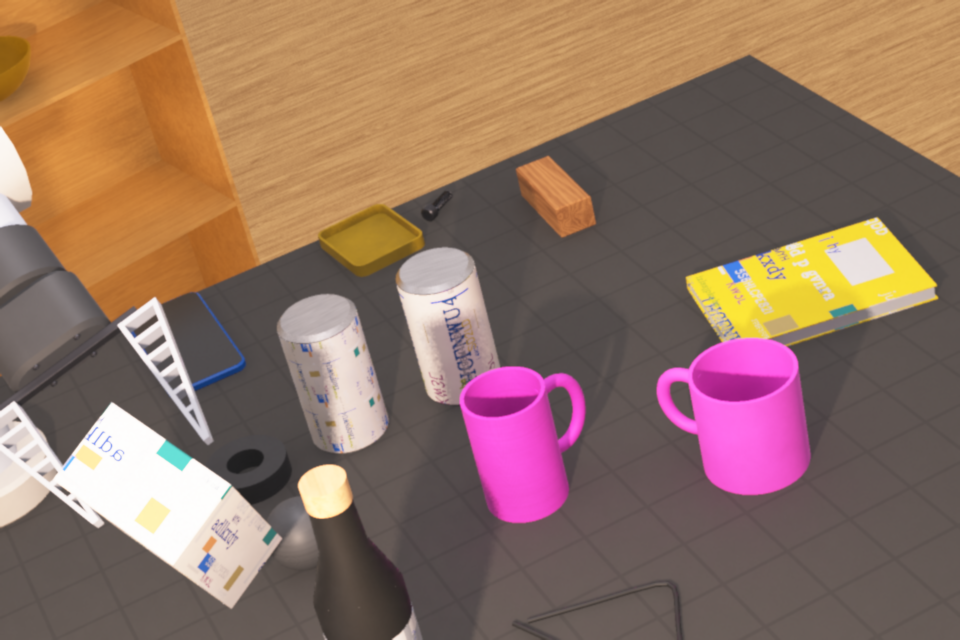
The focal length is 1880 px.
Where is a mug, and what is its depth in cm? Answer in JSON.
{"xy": [745, 430], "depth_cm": 137.9}
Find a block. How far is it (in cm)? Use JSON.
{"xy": [556, 196], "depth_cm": 176.9}
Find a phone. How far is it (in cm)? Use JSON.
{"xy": [195, 342], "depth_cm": 173.6}
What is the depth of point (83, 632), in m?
1.443
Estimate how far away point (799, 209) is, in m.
1.724
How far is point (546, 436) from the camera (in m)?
1.413
